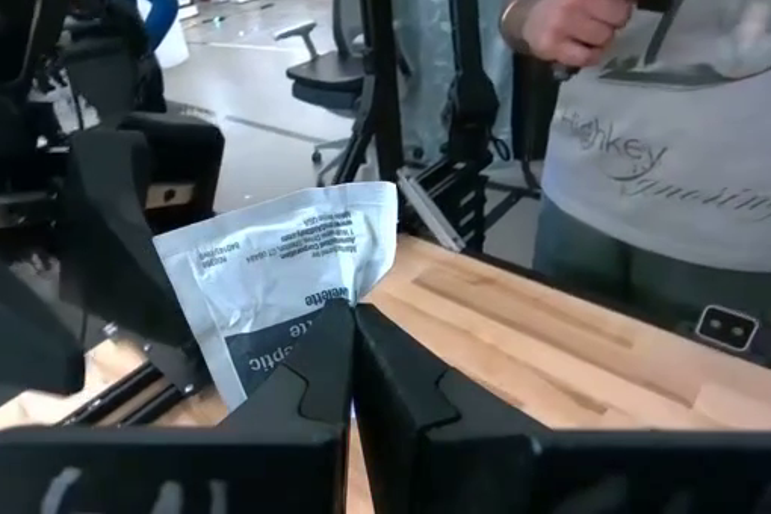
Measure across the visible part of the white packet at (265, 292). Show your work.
Physical size ≈ 4.9 cm
Edges: (189, 325), (394, 237)
Size in pixels = √((394 - 189)² + (325 - 237)²) = 223 px
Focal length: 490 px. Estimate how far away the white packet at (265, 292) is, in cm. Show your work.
Distance = focal length · physical size / size in pixels = 490 · 4.9 / 223 = 10.8 cm
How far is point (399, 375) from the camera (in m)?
0.07
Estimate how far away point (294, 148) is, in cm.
327.9
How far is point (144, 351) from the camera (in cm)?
65.0
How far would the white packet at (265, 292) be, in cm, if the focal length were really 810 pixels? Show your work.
Distance = focal length · physical size / size in pixels = 810 · 4.9 / 223 = 17.8 cm
